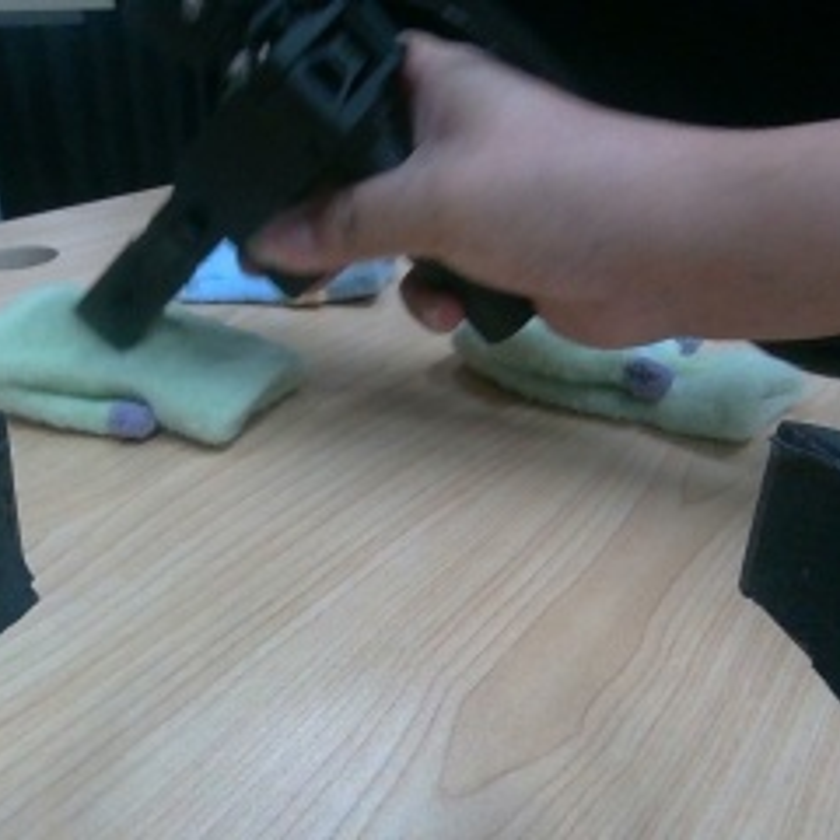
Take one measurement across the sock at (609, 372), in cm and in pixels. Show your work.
Real size ≈ 11.8 cm
Edges: (461, 350), (796, 402)
Apparent size = sqrt((796 - 461)^2 + (402 - 350)^2) = 339 px
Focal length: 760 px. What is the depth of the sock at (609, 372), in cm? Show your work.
Distance = focal length * real size / apparent size = 760 * 11.8 / 339 = 26.5 cm
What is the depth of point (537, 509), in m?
0.226
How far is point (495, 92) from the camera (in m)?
0.202
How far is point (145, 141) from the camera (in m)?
2.248
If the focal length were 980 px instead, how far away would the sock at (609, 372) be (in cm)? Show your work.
Distance = focal length * real size / apparent size = 980 * 11.8 / 339 = 34.1 cm
